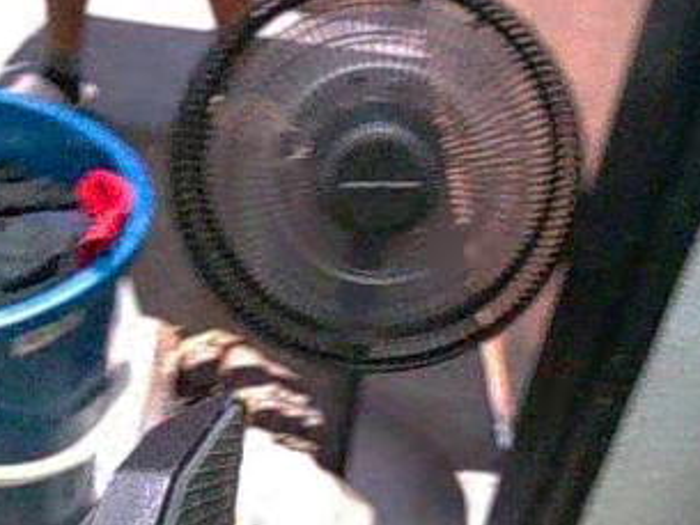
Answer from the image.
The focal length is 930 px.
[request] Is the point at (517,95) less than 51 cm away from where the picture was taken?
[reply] no
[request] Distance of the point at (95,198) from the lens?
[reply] 64.0 cm
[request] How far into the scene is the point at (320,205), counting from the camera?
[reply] 78.8 cm
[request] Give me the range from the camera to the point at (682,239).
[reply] 62.2 cm
